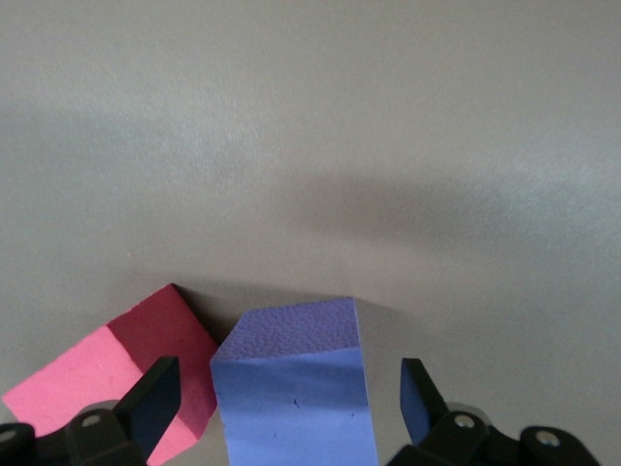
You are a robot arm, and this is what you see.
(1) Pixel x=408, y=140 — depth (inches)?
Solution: about 7.4 inches
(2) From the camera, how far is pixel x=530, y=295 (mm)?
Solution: about 197 millimeters
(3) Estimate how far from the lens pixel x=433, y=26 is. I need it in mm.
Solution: about 178 millimeters
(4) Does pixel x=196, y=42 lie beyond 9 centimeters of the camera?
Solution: yes
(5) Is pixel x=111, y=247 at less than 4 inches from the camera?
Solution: no
